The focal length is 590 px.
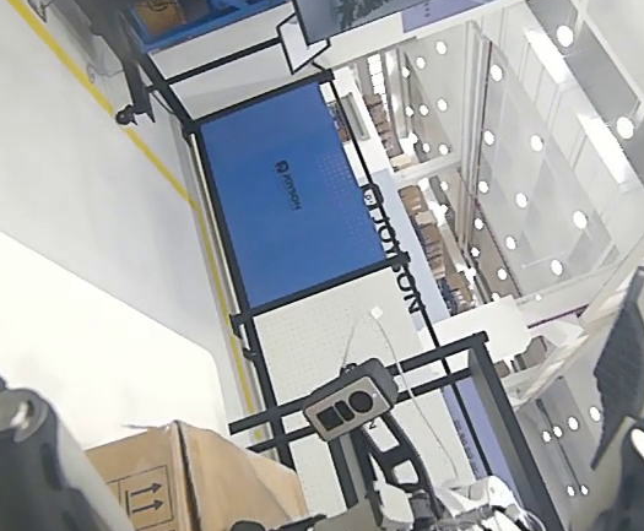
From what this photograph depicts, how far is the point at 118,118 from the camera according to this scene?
2.93 metres

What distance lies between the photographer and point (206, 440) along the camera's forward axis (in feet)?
1.34

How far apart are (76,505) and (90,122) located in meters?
2.78

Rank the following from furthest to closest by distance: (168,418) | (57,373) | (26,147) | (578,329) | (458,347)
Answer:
(578,329) → (26,147) → (458,347) → (168,418) → (57,373)

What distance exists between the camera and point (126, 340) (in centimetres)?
73.1

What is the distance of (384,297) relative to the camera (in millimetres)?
3465

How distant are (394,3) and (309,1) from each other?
49.2 centimetres

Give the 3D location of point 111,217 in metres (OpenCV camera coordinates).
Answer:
(-0.879, -0.200, 2.477)

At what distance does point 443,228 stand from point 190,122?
9.780 feet

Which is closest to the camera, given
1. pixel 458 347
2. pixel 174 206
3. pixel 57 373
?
pixel 57 373

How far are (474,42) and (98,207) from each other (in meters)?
4.40

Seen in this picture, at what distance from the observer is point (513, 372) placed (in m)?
6.26

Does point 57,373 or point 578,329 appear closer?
point 57,373

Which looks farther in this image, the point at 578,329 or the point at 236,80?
the point at 578,329

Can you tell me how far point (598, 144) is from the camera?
5488mm

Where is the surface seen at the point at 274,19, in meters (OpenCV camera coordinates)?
(-0.289, -1.487, 3.509)

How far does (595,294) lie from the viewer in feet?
19.73

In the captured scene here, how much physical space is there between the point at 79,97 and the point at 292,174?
1591 millimetres

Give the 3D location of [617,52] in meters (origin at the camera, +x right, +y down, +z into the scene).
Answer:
(2.610, -1.885, 4.976)

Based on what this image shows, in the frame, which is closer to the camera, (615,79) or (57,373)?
(57,373)

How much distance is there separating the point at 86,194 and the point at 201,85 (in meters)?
1.88

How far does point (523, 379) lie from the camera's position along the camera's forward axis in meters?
6.34

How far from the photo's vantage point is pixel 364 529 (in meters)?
0.37
